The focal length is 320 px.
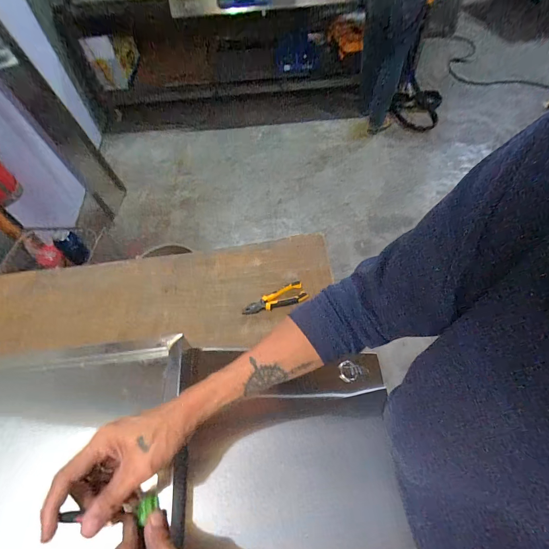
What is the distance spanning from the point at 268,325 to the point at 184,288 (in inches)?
9.46

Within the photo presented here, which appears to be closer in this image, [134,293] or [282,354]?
[282,354]

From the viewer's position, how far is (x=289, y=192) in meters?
2.060

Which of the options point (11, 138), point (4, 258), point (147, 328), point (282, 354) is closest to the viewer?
point (282, 354)

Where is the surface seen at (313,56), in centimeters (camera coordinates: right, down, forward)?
(27.6, -153.7, 240.3)

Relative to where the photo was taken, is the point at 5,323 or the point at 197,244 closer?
the point at 5,323

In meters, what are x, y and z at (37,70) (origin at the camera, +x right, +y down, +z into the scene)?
(-1.062, -0.906, 1.534)

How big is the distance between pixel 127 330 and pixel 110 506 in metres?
0.471

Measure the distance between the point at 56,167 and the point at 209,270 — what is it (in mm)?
1333

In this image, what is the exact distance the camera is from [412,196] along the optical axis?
1.968 metres

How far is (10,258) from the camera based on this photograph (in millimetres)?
1167

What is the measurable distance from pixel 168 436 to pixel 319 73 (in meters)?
2.650

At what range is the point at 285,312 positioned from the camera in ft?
2.447

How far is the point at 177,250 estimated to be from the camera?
146.5 centimetres

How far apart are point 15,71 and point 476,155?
2487 mm

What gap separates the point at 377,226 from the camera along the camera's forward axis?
1865 mm

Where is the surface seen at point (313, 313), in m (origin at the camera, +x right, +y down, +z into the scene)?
(0.049, 0.049, 0.398)

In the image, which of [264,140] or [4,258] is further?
[264,140]

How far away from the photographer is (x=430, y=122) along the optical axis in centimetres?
238.2

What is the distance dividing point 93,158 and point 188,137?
2.346 feet

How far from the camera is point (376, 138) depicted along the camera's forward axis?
2181mm

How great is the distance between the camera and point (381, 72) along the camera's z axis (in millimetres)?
2386

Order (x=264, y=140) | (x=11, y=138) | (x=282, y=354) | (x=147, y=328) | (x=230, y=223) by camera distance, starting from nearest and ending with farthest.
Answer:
1. (x=282, y=354)
2. (x=147, y=328)
3. (x=11, y=138)
4. (x=230, y=223)
5. (x=264, y=140)
